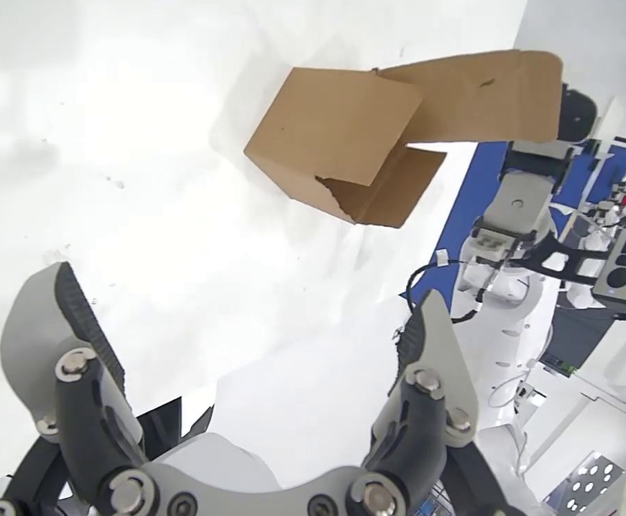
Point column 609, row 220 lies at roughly 1.842 metres from the camera.
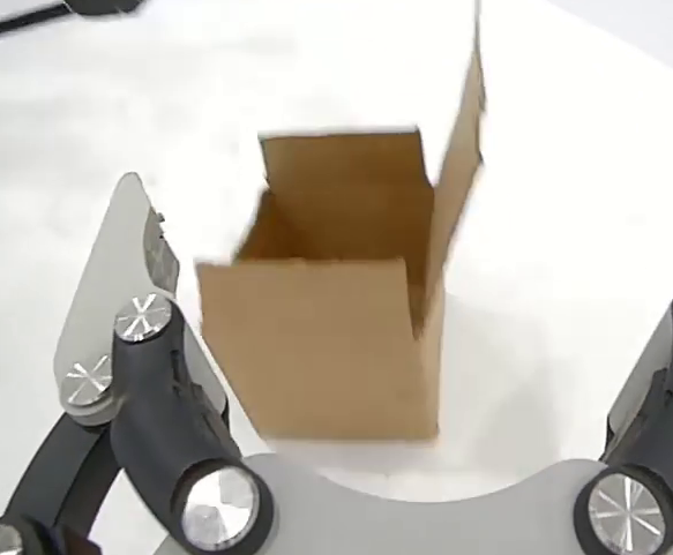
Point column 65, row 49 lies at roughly 0.575 metres from the camera.
